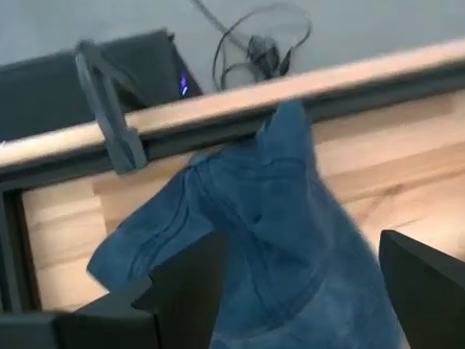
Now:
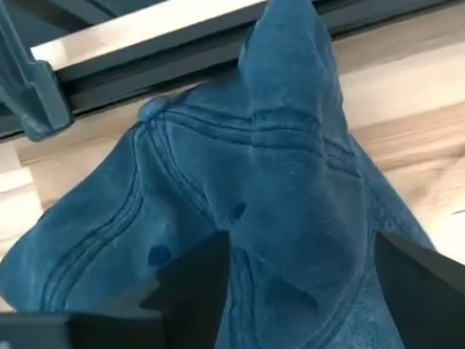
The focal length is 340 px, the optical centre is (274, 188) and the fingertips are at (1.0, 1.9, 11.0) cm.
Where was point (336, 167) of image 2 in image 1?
[316, 195]
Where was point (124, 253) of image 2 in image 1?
[178, 246]
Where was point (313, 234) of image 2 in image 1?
[303, 229]
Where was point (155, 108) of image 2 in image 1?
[201, 159]
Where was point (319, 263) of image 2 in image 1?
[307, 247]
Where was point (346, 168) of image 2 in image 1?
[321, 196]
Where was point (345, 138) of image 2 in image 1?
[319, 180]
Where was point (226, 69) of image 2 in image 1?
[245, 138]
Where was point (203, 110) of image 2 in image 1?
[234, 161]
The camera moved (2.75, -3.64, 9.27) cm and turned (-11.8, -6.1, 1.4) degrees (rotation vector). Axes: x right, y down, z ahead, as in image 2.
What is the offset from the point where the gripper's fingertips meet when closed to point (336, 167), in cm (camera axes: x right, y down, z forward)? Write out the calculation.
Same point in image 1: (316, 195)
Lens distortion: small
Without the rotation = (316, 195) rotated by (11.8, 6.1, -1.4) degrees = (354, 122)
Disparity in y = 122 - 167 = -45 px
Pixels from centre = 122 - 188 = -66 px
Depth = (focal length * move down - pixels from centre * move ahead) / disparity = (340 * (-3.64) - (-66) * 9.27) / (-45) = (-1237.6 - (-611.82)) / (-45) = -625.78 / (-45) = 13.9 cm
Right of the camera = (x - centre x) * depth / focal length = (336 - 274) * 13.9 / 340 = 2.5 cm
Down from the camera = (y - centre y) * depth / focal length = (167 - 188) * 13.9 / 340 = -0.9 cm
Offset = (right, down, depth) - fingertips = (2.5, -0.9, 13.9) - (1.0, 1.9, 11.0) = (1.5, -2.8, 2.9) cm
Between the fingers? no
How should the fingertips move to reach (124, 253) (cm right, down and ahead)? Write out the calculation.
Same point in image 1: (178, 246)
Lens distortion: small
Without the rotation = (178, 246) rotated by (11.8, 6.1, -1.4) degrees = (218, 177)
Disparity in x = 218 - 124 = 94 px
Pixels from centre = 218 - 274 = -56 px
Depth = (focal length * move right - pixels from centre * move ahead) / disparity = (340 * 2.75 - (-56) * 9.27) / 94 = (935 - (-519.12)) / 94 = 1454.12 / 94 = 15.5 cm
Right of the camera = (x - centre x) * depth / focal length = (124 - 274) * 15.5 / 340 = -6.8 cm
Down from the camera = (y - centre y) * depth / focal length = (253 - 188) * 15.5 / 340 = 3.0 cm
Offset = (right, down, depth) - fingertips = (-6.8, 3.0, 15.5) - (1.0, 1.9, 11.0) = (-7.8, 1.1, 4.5) cm
Between the fingers? no
